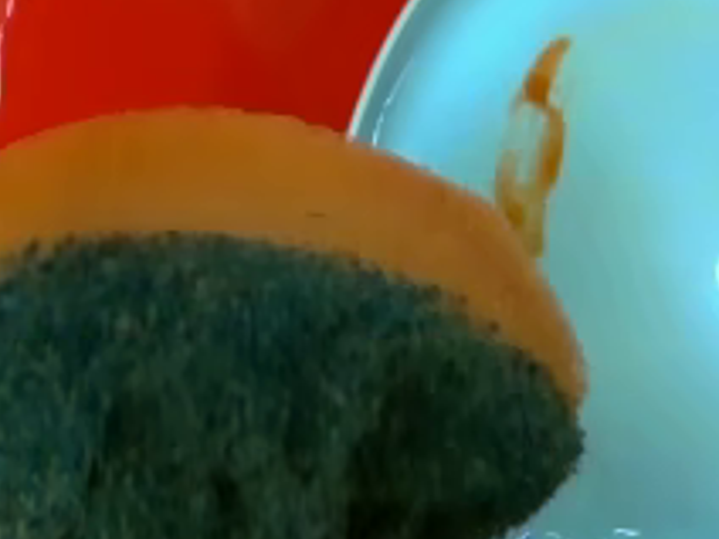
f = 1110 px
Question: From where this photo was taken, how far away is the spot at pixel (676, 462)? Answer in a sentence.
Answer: It's roughly 25.2 cm from the lens.

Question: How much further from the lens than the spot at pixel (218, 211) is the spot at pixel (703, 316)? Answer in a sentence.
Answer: The spot at pixel (703, 316) sits 17.1 cm further back.

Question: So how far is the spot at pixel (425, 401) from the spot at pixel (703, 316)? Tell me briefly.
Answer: Around 18.1 cm, point to point.

